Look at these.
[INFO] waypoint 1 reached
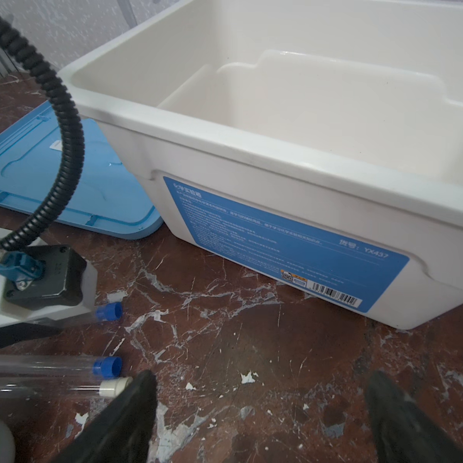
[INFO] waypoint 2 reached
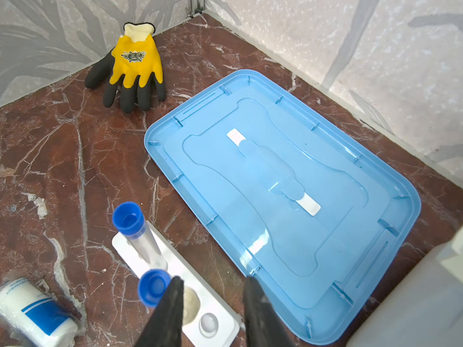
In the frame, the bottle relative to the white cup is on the right.
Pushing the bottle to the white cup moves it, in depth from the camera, farther
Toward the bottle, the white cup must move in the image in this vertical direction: up.
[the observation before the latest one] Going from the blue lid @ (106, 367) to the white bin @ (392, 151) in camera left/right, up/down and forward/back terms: 29.3 centimetres to the right, 20.0 centimetres up and 9.6 centimetres forward.
